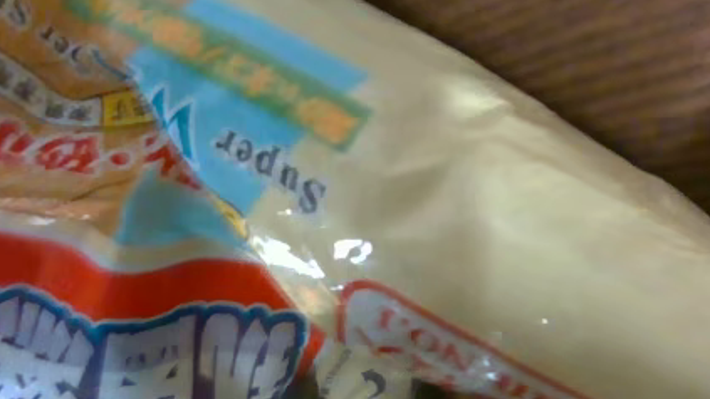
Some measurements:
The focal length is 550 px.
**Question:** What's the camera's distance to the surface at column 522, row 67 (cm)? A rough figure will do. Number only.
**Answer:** 8

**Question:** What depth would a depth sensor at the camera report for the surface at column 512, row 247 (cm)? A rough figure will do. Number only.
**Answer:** 8

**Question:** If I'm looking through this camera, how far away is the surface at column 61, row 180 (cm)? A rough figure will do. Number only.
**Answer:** 10

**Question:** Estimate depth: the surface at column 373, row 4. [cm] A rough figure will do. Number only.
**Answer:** 8

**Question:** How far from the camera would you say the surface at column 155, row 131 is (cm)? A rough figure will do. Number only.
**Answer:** 10

